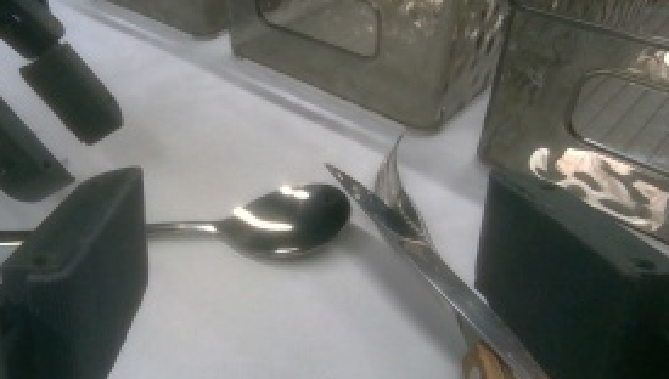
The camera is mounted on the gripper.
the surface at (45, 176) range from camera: 170 mm
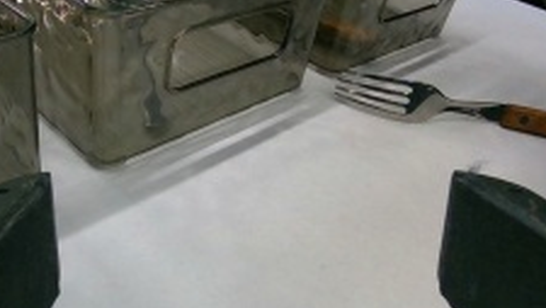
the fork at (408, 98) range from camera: 323 mm
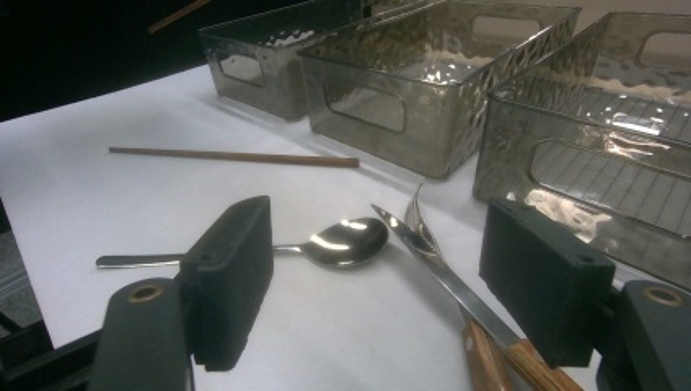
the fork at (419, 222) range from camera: 231 mm
